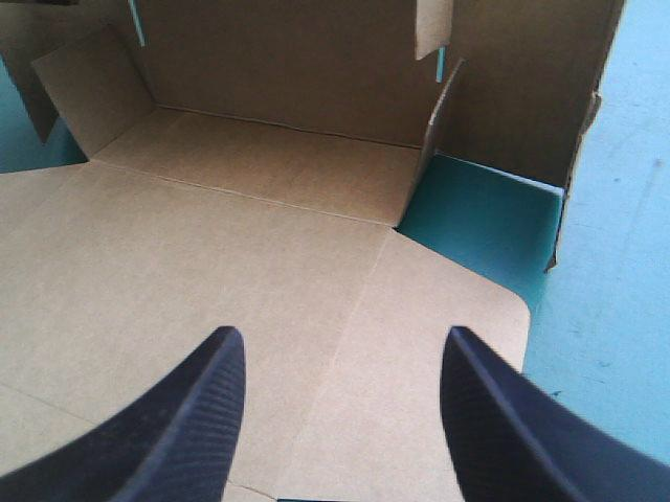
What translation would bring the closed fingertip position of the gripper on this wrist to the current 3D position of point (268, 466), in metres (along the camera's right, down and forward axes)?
(-0.034, 0.087, 0.136)

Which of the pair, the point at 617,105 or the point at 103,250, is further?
the point at 617,105

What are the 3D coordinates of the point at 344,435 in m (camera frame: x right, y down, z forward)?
(0.006, 0.107, 0.266)

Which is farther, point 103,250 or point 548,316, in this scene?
point 103,250

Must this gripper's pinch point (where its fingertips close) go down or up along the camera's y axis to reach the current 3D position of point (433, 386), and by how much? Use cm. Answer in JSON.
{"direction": "down", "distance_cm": 5.4}

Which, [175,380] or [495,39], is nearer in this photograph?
[175,380]

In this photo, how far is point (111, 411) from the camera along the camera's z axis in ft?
0.936

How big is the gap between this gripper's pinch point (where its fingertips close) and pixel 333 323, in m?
0.192

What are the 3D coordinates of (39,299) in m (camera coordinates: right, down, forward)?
(-0.193, 0.048, 0.342)

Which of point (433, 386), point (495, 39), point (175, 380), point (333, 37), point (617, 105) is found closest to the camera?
point (175, 380)

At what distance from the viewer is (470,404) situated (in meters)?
0.098

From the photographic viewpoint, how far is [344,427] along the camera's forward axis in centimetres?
26.9

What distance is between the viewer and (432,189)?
0.390 meters

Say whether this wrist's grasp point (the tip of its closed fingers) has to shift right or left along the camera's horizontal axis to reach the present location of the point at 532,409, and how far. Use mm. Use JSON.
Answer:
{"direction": "right", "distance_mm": 30}

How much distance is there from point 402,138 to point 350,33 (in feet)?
0.316

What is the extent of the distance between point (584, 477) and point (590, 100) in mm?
292

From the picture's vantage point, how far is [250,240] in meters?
0.365

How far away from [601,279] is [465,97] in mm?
151

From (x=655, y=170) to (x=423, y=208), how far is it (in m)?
0.174

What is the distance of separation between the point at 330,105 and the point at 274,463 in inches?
10.85

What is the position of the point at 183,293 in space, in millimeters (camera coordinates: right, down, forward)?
(-98, 43, 337)

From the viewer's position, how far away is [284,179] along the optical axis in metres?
0.409

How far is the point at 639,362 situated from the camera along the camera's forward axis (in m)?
0.285

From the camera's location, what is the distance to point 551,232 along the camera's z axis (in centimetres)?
35.3

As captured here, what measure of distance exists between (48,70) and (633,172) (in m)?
0.450

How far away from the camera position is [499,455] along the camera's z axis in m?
0.083

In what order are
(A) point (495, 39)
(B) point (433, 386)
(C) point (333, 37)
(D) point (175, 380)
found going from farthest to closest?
(C) point (333, 37) → (A) point (495, 39) → (B) point (433, 386) → (D) point (175, 380)
